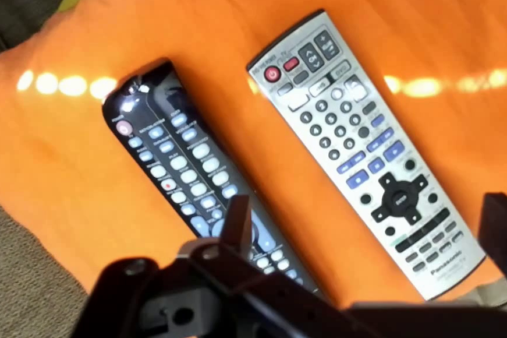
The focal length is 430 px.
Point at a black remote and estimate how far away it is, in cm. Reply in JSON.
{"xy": [151, 113], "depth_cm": 21.6}
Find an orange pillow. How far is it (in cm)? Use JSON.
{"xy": [425, 2], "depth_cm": 23.7}
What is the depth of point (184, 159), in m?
0.223
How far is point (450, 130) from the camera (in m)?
0.249
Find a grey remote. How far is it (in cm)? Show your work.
Location: (306, 71)
Edges: (333, 182), (406, 134)
Size in the image = sqrt((406 - 333)**2 + (182 - 134)**2) = 87 px
Actual size ~ 4.9 cm
Distance from the camera = focal length * actual size / size in the image = 430 * 4.9 / 87 = 24.2 cm
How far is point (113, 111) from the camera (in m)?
0.217
